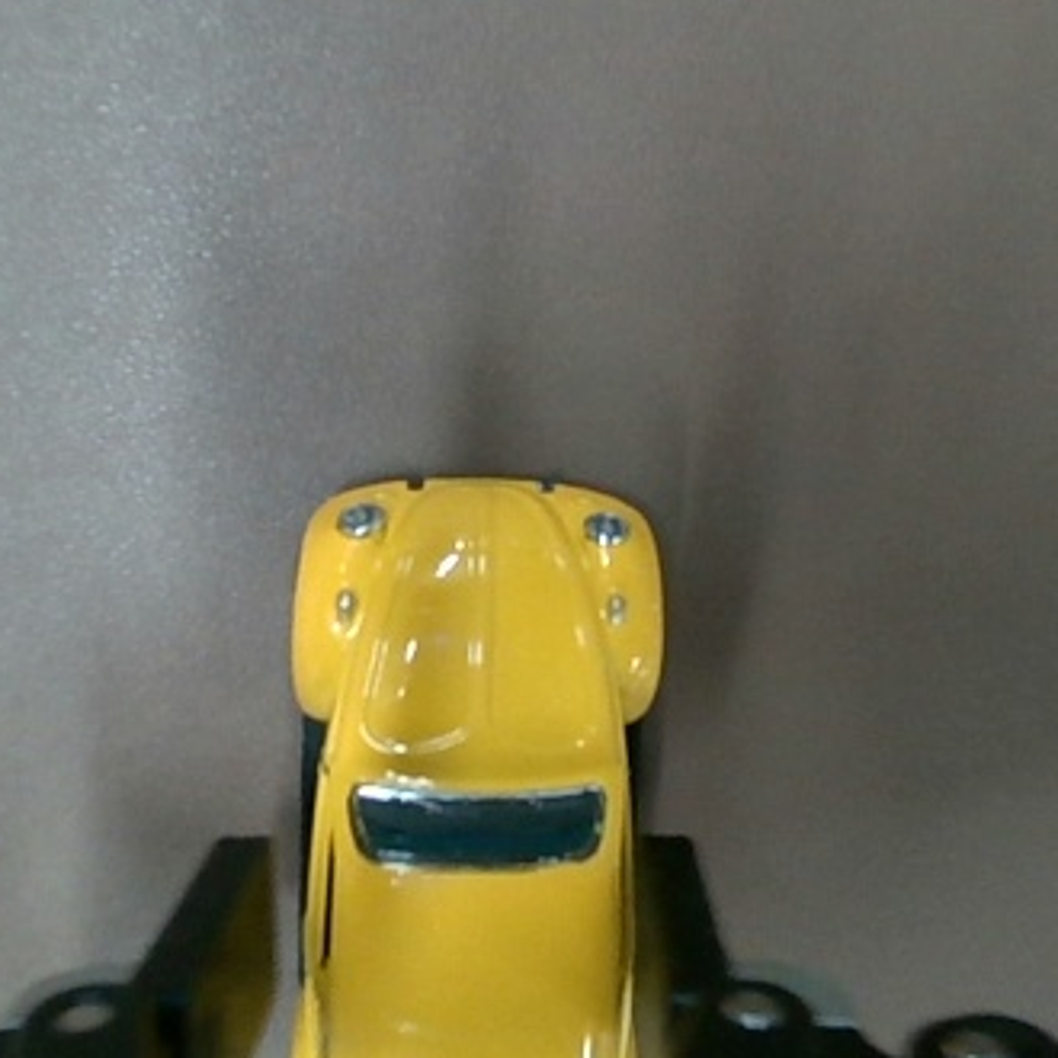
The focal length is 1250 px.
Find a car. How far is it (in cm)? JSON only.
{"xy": [472, 610], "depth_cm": 14.7}
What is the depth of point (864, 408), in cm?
17.4
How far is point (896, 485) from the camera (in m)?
0.175
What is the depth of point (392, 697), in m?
0.144
